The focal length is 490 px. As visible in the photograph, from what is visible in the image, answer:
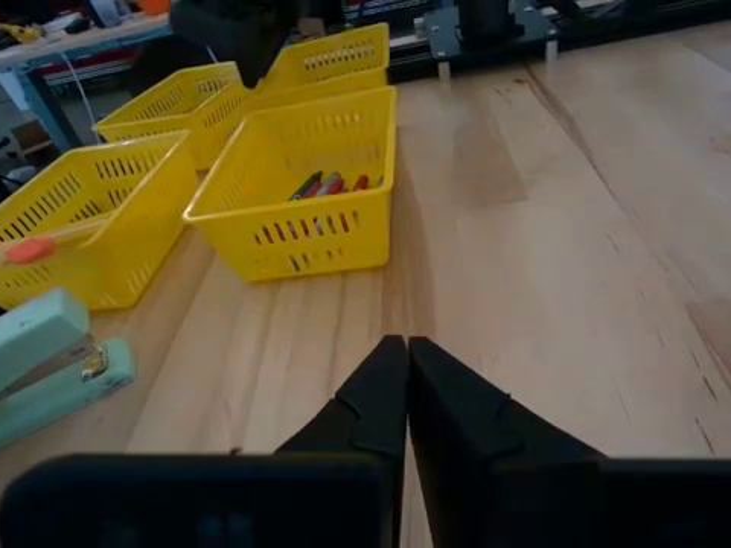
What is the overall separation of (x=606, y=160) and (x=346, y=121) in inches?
7.20

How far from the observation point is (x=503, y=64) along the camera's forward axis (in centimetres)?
50.8

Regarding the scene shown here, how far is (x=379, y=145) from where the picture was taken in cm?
36.7

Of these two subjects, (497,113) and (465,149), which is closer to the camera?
(465,149)

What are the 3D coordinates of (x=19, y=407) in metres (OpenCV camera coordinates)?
(-0.166, 0.064, 0.234)

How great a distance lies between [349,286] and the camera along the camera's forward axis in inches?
10.97

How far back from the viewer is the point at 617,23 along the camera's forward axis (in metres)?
0.486

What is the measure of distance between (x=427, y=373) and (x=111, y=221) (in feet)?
0.820

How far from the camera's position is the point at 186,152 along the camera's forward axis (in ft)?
1.201

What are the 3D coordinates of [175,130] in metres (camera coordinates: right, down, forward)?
(-0.157, -0.119, 0.408)

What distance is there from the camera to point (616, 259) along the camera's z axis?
0.251m

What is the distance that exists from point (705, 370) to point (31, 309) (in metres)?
0.294

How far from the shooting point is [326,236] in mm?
265

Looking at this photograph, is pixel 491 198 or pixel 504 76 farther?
pixel 504 76

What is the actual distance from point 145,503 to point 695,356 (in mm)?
223

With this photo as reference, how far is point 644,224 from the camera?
268mm

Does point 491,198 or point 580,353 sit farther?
point 491,198
